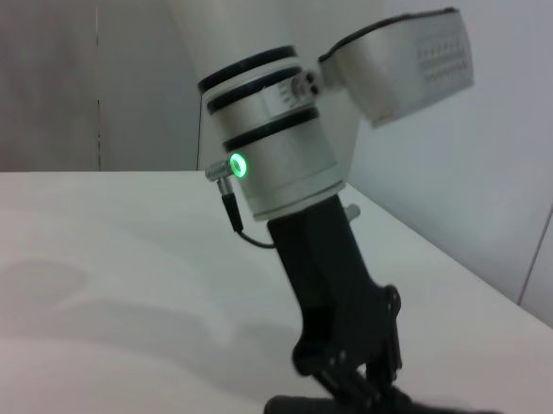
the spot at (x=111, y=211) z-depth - 0.679 metres
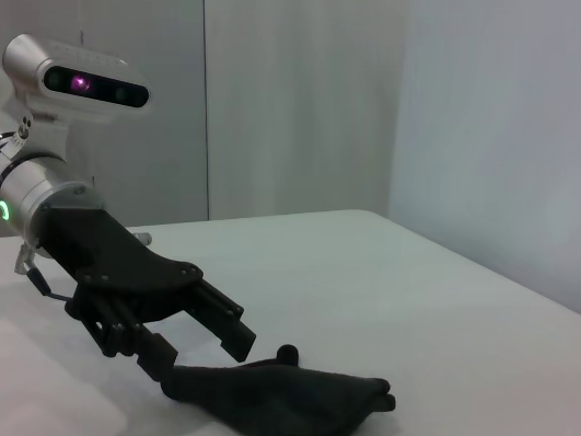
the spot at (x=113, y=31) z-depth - 1.750 metres
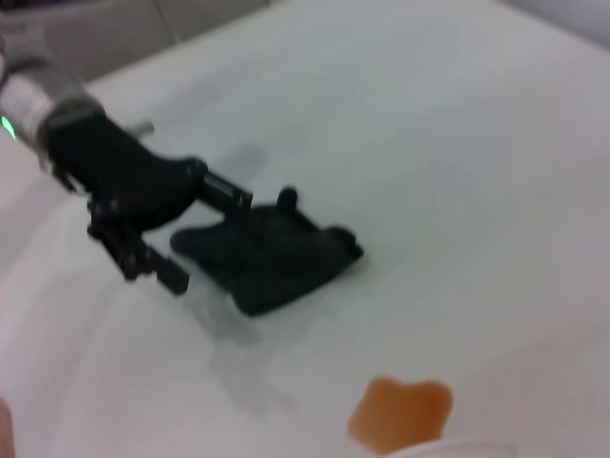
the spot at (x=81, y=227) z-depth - 0.520 metres
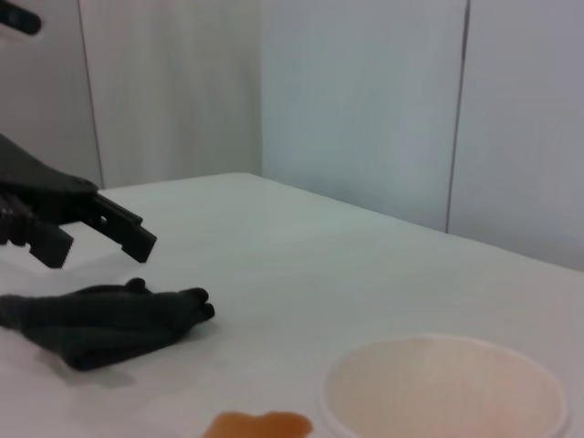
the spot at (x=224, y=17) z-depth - 1.104 metres
